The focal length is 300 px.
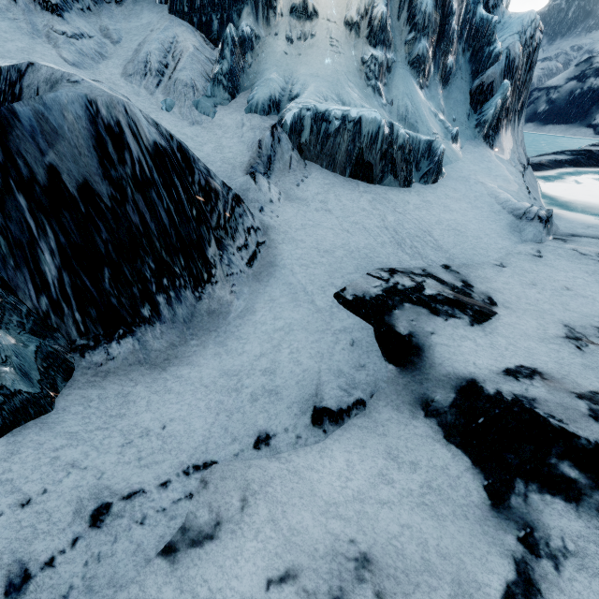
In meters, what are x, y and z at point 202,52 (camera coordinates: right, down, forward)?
(-2.56, -6.53, 7.93)

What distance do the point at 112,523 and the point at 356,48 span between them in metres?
11.8

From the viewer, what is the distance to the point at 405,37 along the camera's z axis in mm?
9516

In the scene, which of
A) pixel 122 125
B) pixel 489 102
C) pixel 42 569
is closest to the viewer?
pixel 42 569

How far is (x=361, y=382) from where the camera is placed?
384 centimetres

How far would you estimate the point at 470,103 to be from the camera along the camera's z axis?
11.0 m

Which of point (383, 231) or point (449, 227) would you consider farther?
point (449, 227)

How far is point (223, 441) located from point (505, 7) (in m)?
19.6

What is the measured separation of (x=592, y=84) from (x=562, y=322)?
39715mm

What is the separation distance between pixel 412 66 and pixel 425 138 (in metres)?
3.60

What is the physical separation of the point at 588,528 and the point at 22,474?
4.85m

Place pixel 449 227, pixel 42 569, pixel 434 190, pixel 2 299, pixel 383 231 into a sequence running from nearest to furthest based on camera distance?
1. pixel 42 569
2. pixel 2 299
3. pixel 383 231
4. pixel 449 227
5. pixel 434 190

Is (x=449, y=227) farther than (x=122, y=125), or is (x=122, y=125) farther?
(x=449, y=227)

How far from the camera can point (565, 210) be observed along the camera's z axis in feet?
36.9

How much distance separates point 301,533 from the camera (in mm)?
2648

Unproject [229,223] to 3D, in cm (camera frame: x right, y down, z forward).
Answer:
(-108, -118, 462)

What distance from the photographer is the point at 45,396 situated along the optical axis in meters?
2.98

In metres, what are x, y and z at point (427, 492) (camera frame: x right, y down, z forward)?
(1.23, 1.86, 2.88)

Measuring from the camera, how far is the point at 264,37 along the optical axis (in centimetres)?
838

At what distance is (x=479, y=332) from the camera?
14.5ft

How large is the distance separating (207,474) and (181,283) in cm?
237

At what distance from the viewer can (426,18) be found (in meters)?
9.35

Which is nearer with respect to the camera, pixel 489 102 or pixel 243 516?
pixel 243 516
